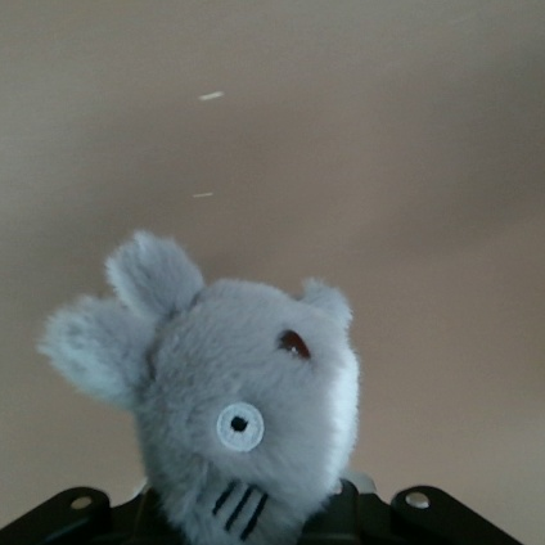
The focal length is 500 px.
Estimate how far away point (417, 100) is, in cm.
28.6
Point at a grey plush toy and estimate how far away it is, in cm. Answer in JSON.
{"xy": [234, 374], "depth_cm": 9.9}
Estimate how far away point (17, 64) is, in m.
0.27
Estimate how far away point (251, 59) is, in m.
0.27
